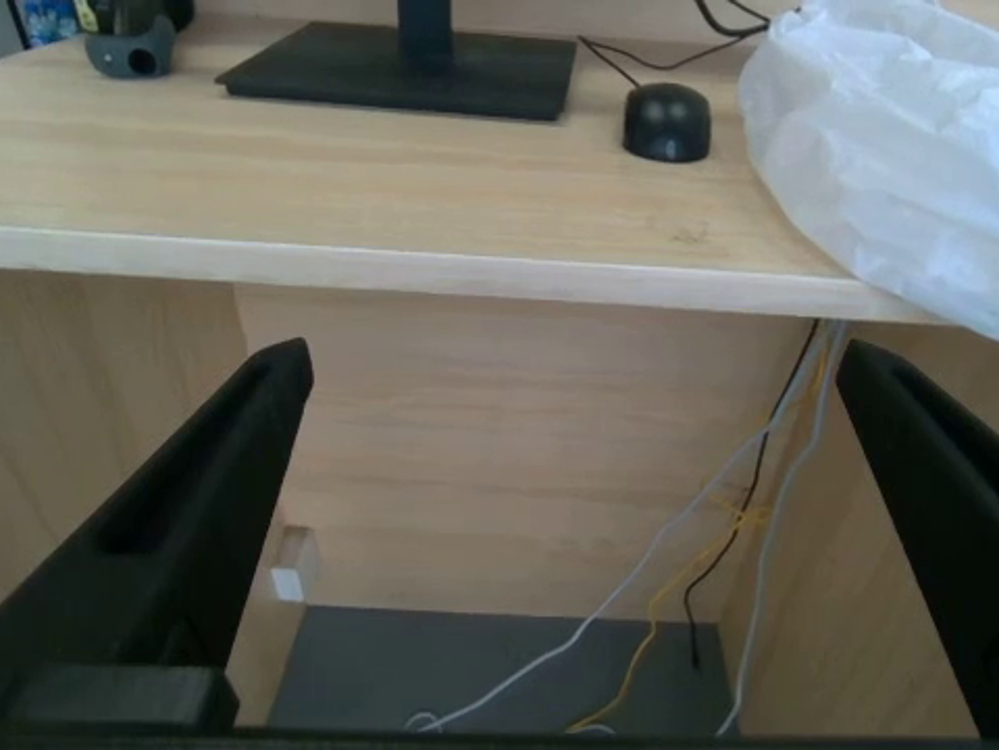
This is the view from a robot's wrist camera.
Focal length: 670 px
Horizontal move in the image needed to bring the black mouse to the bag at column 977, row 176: right.
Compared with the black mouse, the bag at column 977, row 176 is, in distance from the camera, closer.
